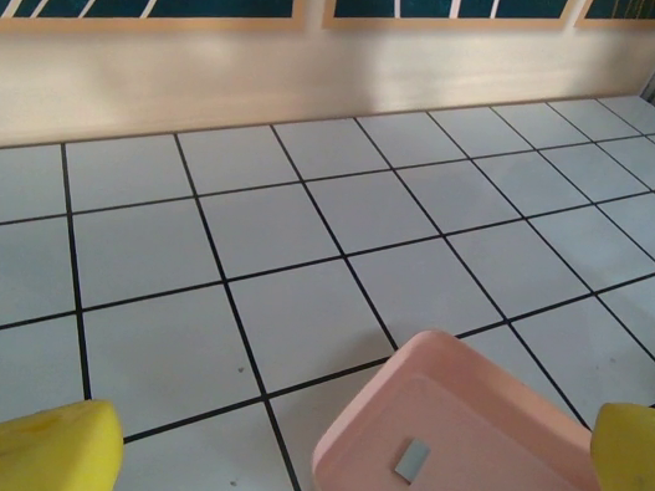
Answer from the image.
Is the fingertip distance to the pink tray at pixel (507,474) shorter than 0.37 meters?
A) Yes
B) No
A) Yes
